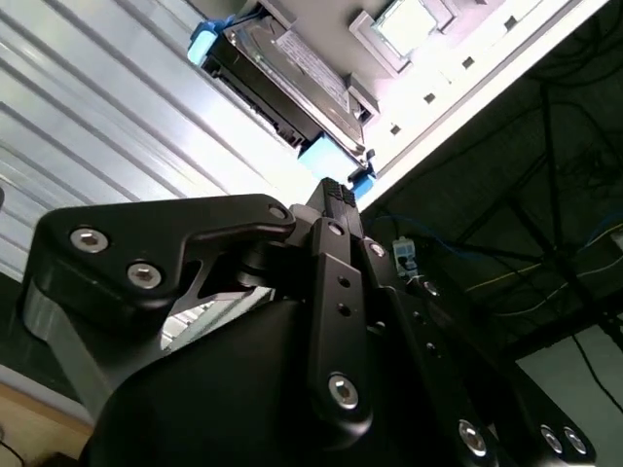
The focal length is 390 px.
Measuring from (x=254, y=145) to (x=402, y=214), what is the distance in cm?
104.6

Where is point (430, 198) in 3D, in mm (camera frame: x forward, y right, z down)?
(1304, 409, -111)

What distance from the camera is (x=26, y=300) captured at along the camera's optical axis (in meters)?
0.074

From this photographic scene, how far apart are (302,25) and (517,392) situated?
299 millimetres

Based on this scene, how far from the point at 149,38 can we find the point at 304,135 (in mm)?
214

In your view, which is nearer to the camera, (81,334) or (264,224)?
(81,334)

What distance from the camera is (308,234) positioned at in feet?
0.411

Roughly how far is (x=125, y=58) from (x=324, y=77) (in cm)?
19.2

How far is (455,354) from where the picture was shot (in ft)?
0.348

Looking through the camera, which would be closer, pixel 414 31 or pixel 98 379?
pixel 98 379

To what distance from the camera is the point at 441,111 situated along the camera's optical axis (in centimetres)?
34.3

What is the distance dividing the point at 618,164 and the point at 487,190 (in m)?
0.398

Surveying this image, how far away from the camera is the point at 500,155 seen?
3.951ft

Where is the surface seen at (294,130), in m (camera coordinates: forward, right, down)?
(0.202, -0.008, -0.053)

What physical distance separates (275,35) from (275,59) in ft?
0.160

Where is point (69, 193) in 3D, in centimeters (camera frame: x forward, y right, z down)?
(41.3, -26.0, -4.2)

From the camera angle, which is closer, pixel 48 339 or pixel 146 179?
pixel 48 339

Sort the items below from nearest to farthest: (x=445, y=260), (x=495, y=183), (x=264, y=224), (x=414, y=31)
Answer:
(x=264, y=224)
(x=414, y=31)
(x=495, y=183)
(x=445, y=260)

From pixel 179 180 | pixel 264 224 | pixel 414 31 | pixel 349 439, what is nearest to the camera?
pixel 349 439

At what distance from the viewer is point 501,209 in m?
1.289

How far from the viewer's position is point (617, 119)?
1.131 m

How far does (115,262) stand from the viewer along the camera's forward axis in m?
0.071

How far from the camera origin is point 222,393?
63mm
